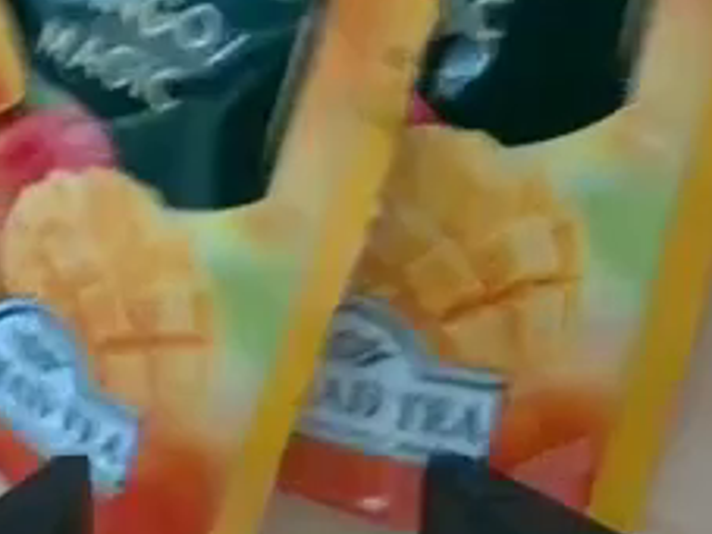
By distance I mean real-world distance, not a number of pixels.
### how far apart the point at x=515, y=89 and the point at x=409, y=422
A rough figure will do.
~4 cm

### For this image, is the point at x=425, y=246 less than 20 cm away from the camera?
Yes

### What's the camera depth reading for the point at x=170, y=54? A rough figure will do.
~11 cm

